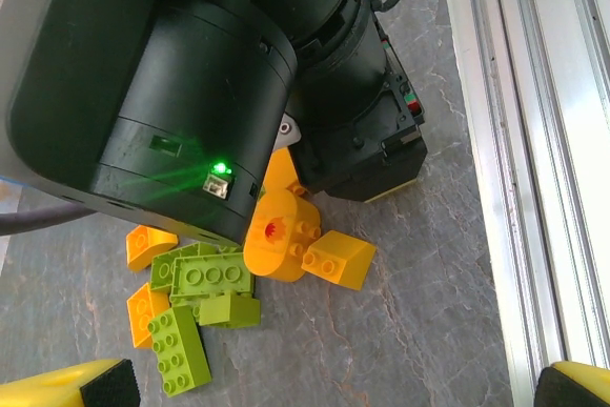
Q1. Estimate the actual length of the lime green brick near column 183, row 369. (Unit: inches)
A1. 2.5 inches.

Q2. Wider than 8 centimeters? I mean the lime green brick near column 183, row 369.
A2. No.

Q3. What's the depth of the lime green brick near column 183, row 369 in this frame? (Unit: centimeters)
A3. 31.3 centimeters.

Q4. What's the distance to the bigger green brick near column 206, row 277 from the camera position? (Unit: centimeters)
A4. 32.4 centimeters.

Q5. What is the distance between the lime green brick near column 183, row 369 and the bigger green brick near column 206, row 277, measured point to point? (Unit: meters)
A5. 0.072 meters.

